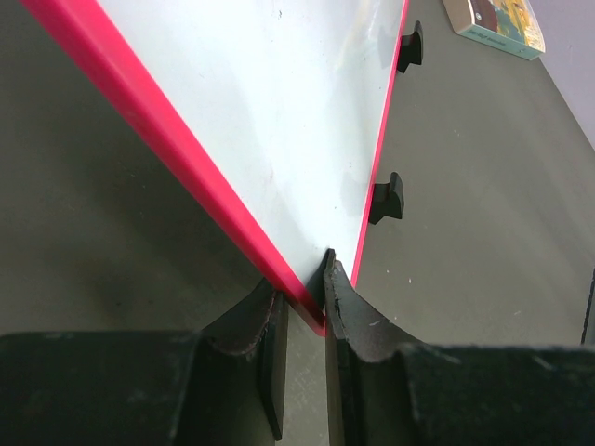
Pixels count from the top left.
1. Is the separation between pixel (191, 109) and the camera under 20 centimeters?
(A) No
(B) Yes
(B) Yes
2. Tell me which of pixel (533, 20) and pixel (14, 172) is more distant from the lens.
(A) pixel (533, 20)
(B) pixel (14, 172)
(A) pixel (533, 20)
3. Please tell me whether pixel (391, 241) or pixel (279, 117) is farther from the camera.
(A) pixel (391, 241)
(B) pixel (279, 117)
(A) pixel (391, 241)
